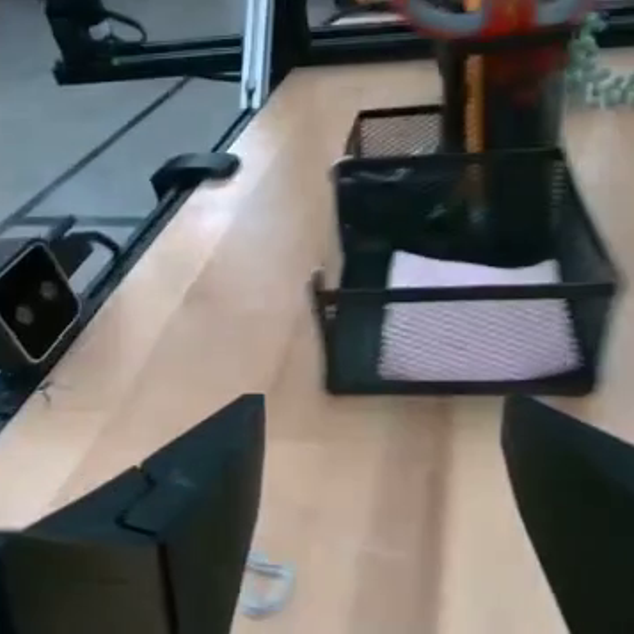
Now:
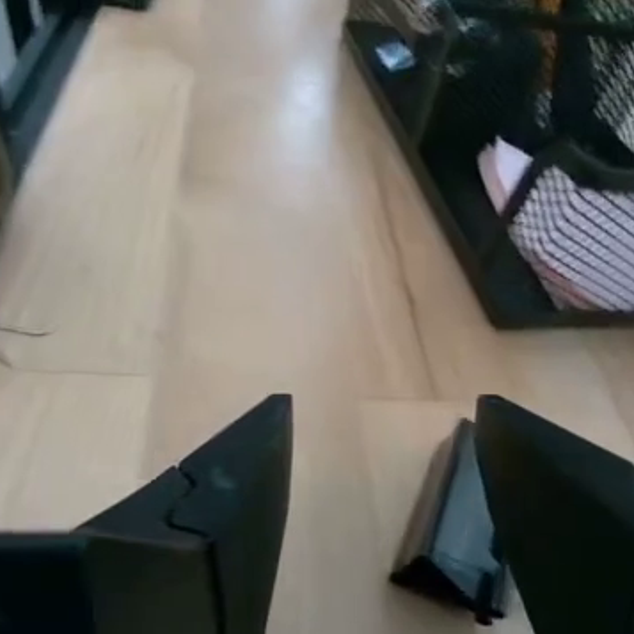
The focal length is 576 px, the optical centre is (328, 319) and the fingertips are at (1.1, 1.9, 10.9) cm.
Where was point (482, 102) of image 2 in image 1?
[400, 224]
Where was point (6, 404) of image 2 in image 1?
[42, 425]
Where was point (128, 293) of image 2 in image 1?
[122, 368]
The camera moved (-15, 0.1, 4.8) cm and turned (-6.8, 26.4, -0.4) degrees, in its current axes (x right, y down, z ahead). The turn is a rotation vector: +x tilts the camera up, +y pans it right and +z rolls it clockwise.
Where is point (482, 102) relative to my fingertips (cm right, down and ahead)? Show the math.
Match in image 1: (400, 224)
Lens distortion: small
With the camera's turn undone = (400, 224) rotated by (6.8, -26.4, 0.4) degrees = (125, 143)
Parallax in x = 125 - 482 = -357 px
Pixels from centre = 125 - 328 = -203 px
Depth = (focal length * move right - pixels from centre * move ahead) / parallax = (576 * (-15) - (-203) * 4.8) / (-357) = (-8640 - (-974.4)) / (-357) = -7665.6 / (-357) = 21.5 cm
Right of the camera = (x - centre x) * depth / focal length = (482 - 328) * 21.5 / 576 = 5.7 cm
Down from the camera = (y - centre y) * depth / focal length = (102 - 319) * 21.5 / 576 = -8.1 cm
Offset = (right, down, depth) - fingertips = (5.7, -8.1, 21.5) - (1.1, 1.9, 10.9) = (4.6, -10.0, 10.6) cm
Would closing now pinch that exact spot? no
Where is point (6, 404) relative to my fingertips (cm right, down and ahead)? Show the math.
Match in image 1: (42, 425)
Lens distortion: small
With the camera's turn undone = (42, 425) rotated by (6.8, -26.4, 0.4) degrees = (-419, 383)
Parallax in x = -419 - 6 = -425 px
Pixels from centre = -419 - 328 = -747 px
Depth = (focal length * move right - pixels from centre * move ahead) / parallax = (576 * (-15) - (-747) * 4.8) / (-425) = (-8640 - (-3585.6)) / (-425) = -5054.4 / (-425) = 11.9 cm
Right of the camera = (x - centre x) * depth / focal length = (6 - 328) * 11.9 / 576 = -6.7 cm
Down from the camera = (y - centre y) * depth / focal length = (404 - 319) * 11.9 / 576 = 1.8 cm
Offset = (right, down, depth) - fingertips = (-6.7, 1.8, 11.9) - (1.1, 1.9, 10.9) = (-7.8, -0.1, 1.0) cm
Would closing now pinch that exact spot? no
